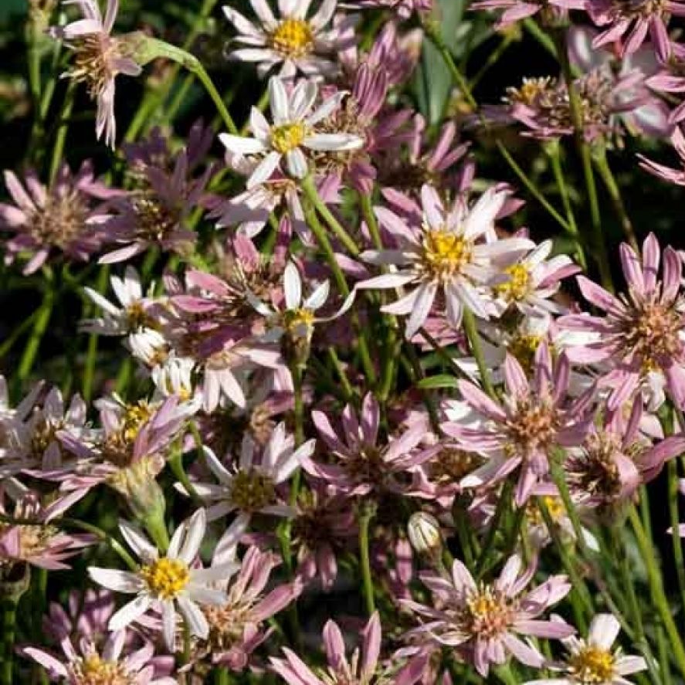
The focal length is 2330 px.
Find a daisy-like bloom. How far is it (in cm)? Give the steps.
Location: (650, 328)
Edge pixels: (626, 245), (680, 409)
Span in pixels = sqrt((680 - 626)^2 + (409 - 245)^2) = 173 px
True span: about 2.7 cm
Distance = focal length * true span / span in pixels = 2330 * 2.7 / 173 = 36.4 cm
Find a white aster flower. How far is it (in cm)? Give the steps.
Location: (445, 258)
Edge pixels: (358, 288), (527, 239)
Span in pixels = sqrt((527 - 358)^2 + (288 - 239)^2) = 176 px
True span: about 2.8 cm
Distance = focal length * true span / span in pixels = 2330 * 2.8 / 176 = 37.1 cm
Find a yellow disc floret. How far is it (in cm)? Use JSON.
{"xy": [165, 577], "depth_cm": 36.8}
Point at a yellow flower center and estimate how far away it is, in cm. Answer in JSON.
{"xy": [488, 613], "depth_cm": 36.3}
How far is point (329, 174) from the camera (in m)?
0.40
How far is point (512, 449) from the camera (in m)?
0.36
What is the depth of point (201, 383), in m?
0.40
